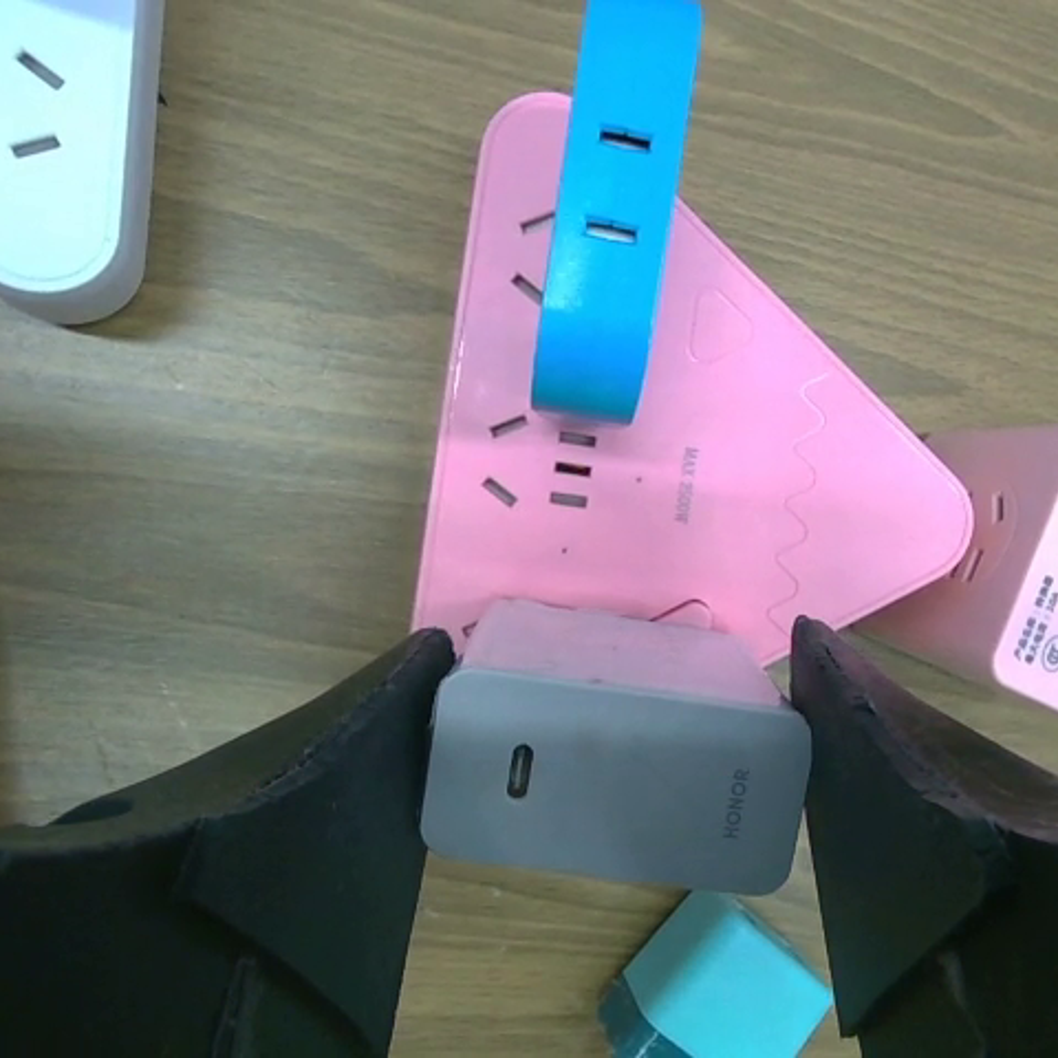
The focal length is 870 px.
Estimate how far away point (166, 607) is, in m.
0.195
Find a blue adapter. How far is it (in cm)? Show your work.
Pixel: (616, 221)
Edge pixels: (555, 196), (673, 214)
Apparent size = sqrt((673 - 555)^2 + (214 - 196)^2) = 119 px
Physical size: about 1.7 cm
Depth = focal length * physical size / apparent size = 870 * 1.7 / 119 = 12.4 cm
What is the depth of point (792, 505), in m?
0.182
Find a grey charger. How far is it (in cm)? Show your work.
Pixel: (616, 772)
Edge pixels: (433, 722), (808, 775)
Apparent size = sqrt((808 - 433)^2 + (775 - 722)^2) = 379 px
Physical size: about 5.3 cm
Depth = focal length * physical size / apparent size = 870 * 5.3 / 379 = 12.2 cm
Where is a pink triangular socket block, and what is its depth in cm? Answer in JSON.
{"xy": [693, 486], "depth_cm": 18.0}
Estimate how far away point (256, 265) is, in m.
0.195
